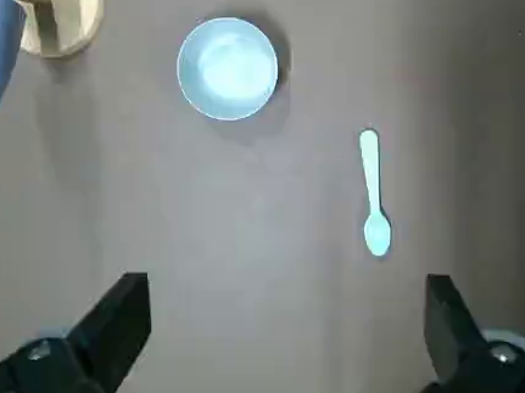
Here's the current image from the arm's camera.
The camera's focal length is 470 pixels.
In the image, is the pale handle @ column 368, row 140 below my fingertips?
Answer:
no
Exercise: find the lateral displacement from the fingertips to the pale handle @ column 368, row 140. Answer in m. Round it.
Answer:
0.07 meters to the right
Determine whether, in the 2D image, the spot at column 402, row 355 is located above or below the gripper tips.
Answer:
below
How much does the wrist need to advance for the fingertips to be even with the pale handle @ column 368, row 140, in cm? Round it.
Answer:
roughly 44 centimeters
